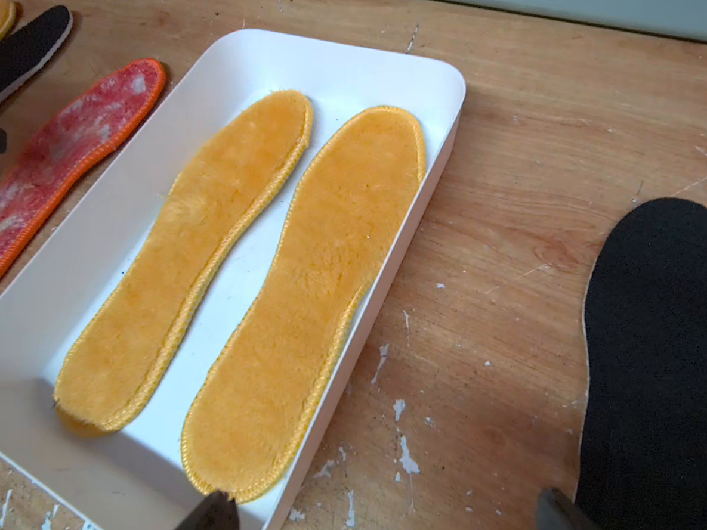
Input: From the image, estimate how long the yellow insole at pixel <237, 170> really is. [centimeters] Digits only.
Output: 23
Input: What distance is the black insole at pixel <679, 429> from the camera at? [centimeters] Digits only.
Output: 17
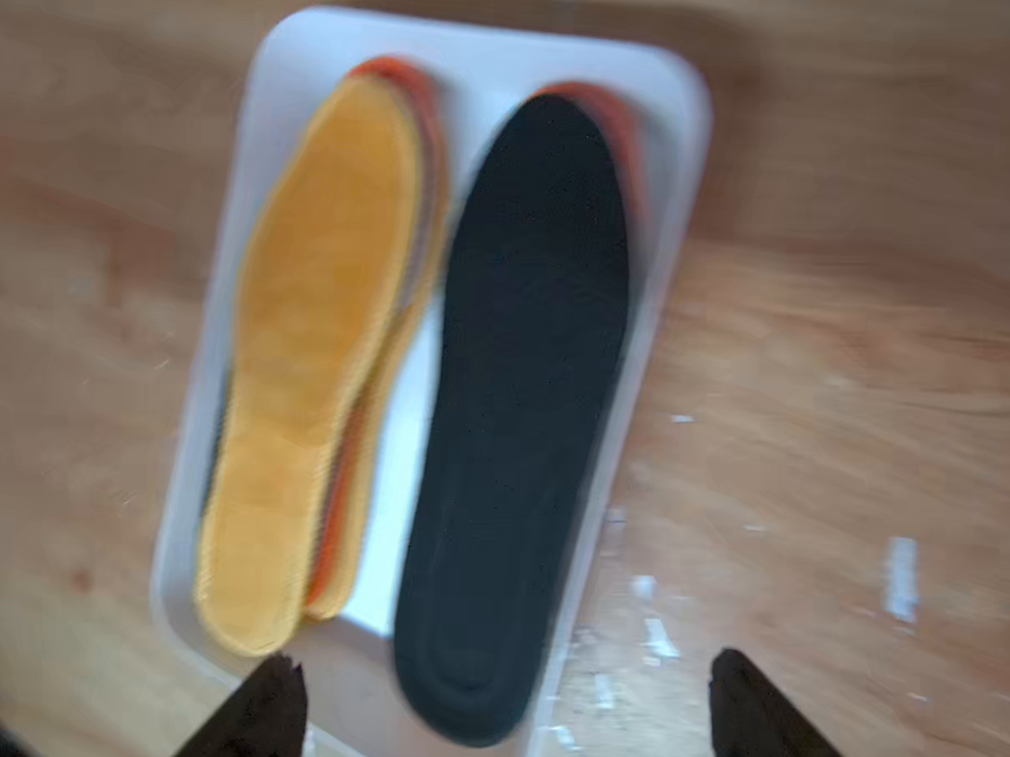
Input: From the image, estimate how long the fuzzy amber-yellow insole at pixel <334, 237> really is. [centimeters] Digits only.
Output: 24
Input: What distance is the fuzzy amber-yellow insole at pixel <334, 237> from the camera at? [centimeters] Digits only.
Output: 24
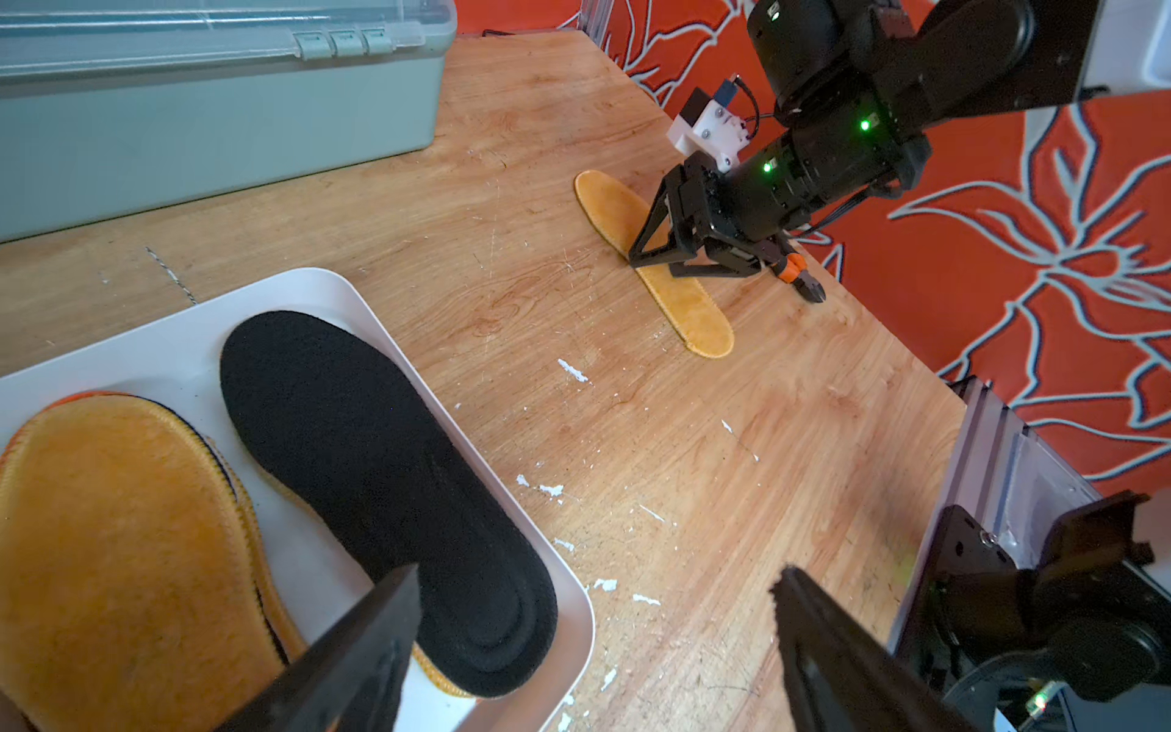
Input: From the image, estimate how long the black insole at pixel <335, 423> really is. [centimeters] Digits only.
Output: 24
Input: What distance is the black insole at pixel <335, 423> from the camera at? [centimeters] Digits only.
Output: 22
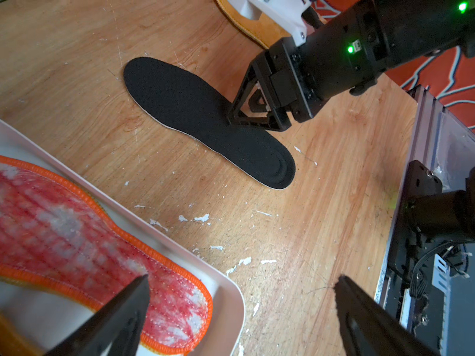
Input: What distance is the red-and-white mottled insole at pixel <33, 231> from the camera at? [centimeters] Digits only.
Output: 15
